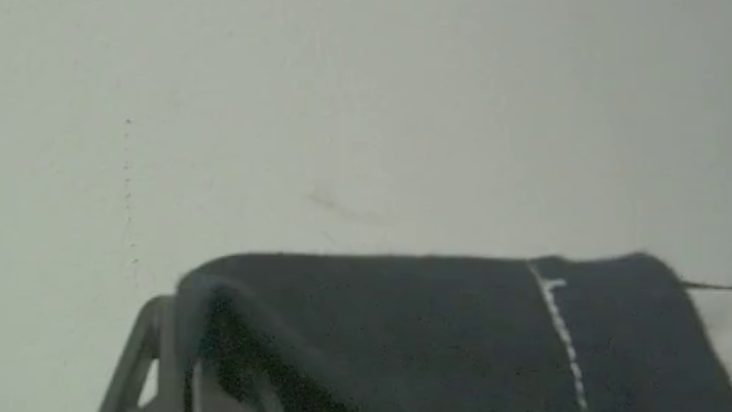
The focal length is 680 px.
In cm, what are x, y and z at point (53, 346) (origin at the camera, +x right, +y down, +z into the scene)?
(-8.6, 3.9, 17.5)

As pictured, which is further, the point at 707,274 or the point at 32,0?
the point at 707,274

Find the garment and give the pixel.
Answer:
[437, 357]

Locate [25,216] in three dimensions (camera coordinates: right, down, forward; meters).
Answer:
(-0.091, 0.003, 0.171)

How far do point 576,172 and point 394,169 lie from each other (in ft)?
0.20

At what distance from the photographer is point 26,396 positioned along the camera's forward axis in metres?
0.17

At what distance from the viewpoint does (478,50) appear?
216 millimetres

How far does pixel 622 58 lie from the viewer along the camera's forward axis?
233mm

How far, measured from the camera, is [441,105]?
0.21 m

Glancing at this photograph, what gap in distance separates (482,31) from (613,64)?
0.149 ft

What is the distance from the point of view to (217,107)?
188mm

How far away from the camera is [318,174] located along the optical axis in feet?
0.66

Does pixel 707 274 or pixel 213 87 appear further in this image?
pixel 707 274

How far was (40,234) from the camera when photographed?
0.17 metres

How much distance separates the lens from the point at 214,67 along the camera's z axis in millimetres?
186

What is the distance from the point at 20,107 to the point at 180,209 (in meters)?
0.05

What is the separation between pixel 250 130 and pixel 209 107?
0.01m
